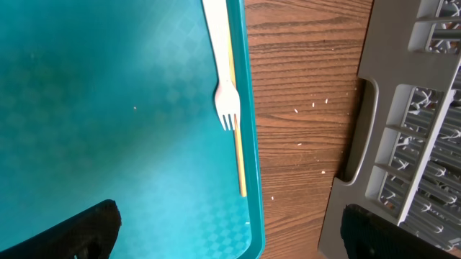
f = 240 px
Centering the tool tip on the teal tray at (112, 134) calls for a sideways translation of 115 mm to the left.
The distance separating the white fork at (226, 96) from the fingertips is 160 mm.
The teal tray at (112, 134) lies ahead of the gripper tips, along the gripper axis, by 131 mm.
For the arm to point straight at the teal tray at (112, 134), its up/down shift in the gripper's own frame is 32 mm down.
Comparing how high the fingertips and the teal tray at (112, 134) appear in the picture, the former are lower.
